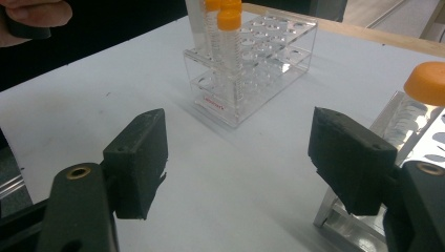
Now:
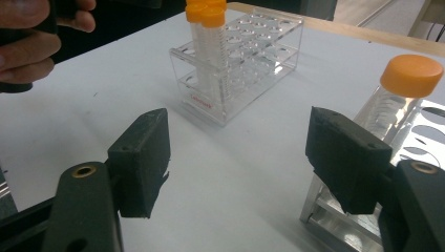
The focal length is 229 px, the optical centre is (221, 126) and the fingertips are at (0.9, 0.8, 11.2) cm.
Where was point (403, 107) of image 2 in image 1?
[425, 114]
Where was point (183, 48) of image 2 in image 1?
[196, 50]
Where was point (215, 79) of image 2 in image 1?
[229, 81]
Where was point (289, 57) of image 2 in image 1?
[301, 59]
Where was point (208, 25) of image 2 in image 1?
[223, 28]
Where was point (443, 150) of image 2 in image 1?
out of view
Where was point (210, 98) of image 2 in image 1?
[223, 100]
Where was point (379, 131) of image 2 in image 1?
[397, 137]
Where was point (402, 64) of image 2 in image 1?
[429, 71]
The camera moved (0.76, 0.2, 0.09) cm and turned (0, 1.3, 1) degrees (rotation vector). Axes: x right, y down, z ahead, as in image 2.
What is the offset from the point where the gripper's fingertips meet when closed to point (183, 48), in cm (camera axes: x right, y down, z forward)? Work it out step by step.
Same point in image 1: (196, 50)
Lens distortion: small
With the camera's turn undone = (196, 50) rotated by (0, -1.3, -1) degrees = (189, 50)
Disparity in x = 189 - 183 = 6 px, too small to triangulate
Estimated depth ≈ 26.0 cm
Right of the camera = (x - centre x) * depth / focal length = (183 - 221) * 26.0 / 229 = -4.3 cm
Down from the camera = (y - centre y) * depth / focal length = (48 - 126) * 26.0 / 229 = -8.9 cm
Offset = (right, down, depth) - fingertips = (-4.3, -8.9, 26.0) - (0.9, 0.8, 11.2) = (-5.2, -9.7, 14.8) cm
Between the fingers? no
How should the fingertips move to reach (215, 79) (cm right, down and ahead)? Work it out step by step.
Same point in image 1: (229, 81)
Lens distortion: small
With the camera's turn undone = (229, 81) rotated by (0, -1.3, -1) degrees = (223, 81)
Disparity in x = 223 - 215 = 8 px, too small to triangulate
Estimated depth ≈ 22.4 cm
Right of the camera = (x - centre x) * depth / focal length = (215 - 221) * 22.4 / 229 = -0.6 cm
Down from the camera = (y - centre y) * depth / focal length = (79 - 126) * 22.4 / 229 = -4.6 cm
Offset = (right, down, depth) - fingertips = (-0.6, -4.6, 22.4) - (0.9, 0.8, 11.2) = (-1.5, -5.4, 11.2) cm
Between the fingers? no
